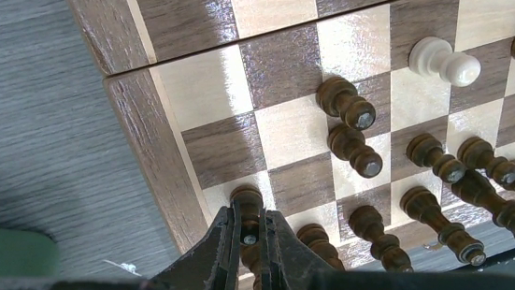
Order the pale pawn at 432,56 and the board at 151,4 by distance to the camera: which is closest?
The board

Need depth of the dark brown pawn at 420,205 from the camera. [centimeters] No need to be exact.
19 cm

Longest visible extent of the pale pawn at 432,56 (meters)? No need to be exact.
0.03 m

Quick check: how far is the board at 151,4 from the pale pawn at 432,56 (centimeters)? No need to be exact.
11 cm

